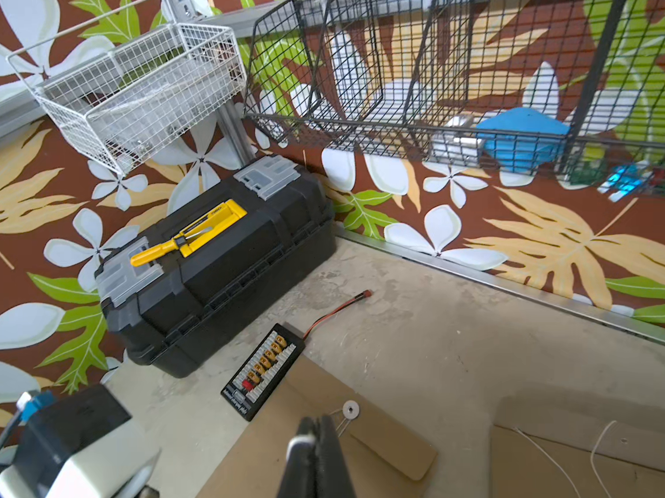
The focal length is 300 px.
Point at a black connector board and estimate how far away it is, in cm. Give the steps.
Position in the image: (251, 387)
Opposite edges: (247, 358), (279, 383)
Apparent size = sqrt((279 - 247)^2 + (383 - 358)^2) = 41 px
Actual size: about 6.9 cm
Distance from the camera = focal length * actual size / apparent size = 300 * 6.9 / 41 = 50.5 cm
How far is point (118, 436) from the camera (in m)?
0.13
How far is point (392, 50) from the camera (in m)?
0.38
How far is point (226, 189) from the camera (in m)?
0.56
